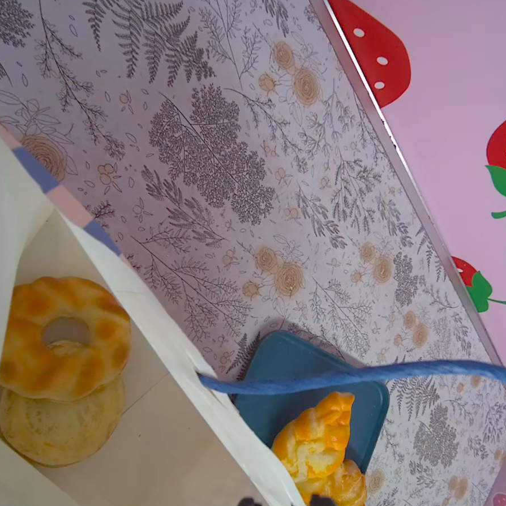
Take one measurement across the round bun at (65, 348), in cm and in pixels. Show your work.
Actual size ≈ 9.6 cm
Edge pixels: (56, 401), (79, 278)
Apparent size = √((79 - 56)² + (401 - 278)²) = 125 px
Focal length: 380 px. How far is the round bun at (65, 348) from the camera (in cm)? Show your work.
Distance from the camera = focal length × actual size / apparent size = 380 × 9.6 / 125 = 29.2 cm
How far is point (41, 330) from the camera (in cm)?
30.0
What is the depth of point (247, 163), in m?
0.423
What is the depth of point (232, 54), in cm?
40.1
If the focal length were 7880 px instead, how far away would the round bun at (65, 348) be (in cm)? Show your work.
Distance from the camera = focal length × actual size / apparent size = 7880 × 9.6 / 125 = 605.2 cm
